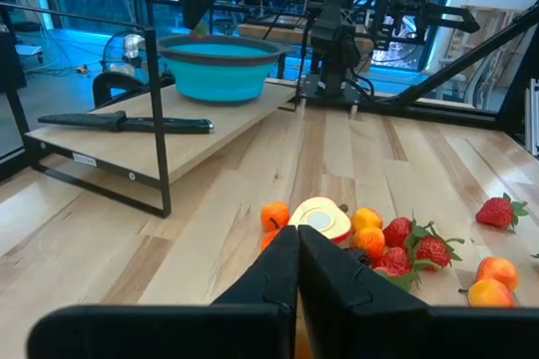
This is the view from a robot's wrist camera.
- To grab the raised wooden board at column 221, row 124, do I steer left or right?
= left
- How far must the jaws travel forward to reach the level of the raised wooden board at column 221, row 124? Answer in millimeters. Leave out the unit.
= 352
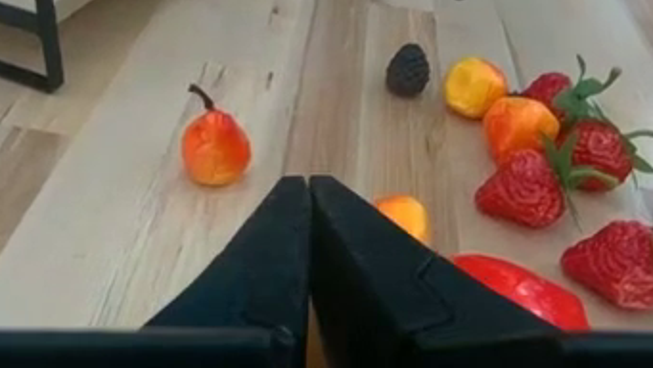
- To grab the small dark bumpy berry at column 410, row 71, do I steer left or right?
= right
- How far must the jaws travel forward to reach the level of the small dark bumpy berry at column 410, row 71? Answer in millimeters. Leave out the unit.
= 217
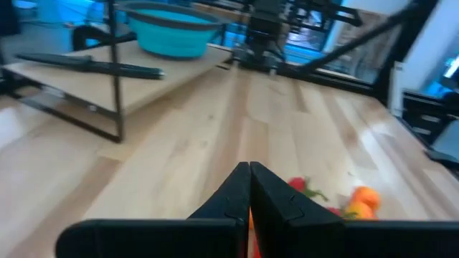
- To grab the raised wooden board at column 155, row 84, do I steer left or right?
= left
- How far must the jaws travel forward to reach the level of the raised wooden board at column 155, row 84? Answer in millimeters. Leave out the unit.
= 268
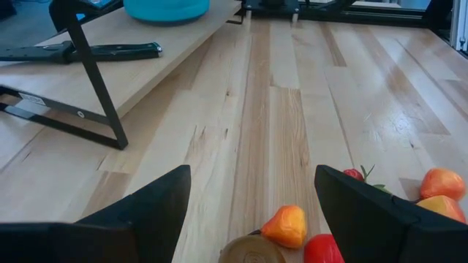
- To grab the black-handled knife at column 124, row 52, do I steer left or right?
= left
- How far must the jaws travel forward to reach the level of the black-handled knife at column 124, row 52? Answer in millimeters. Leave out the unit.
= 215
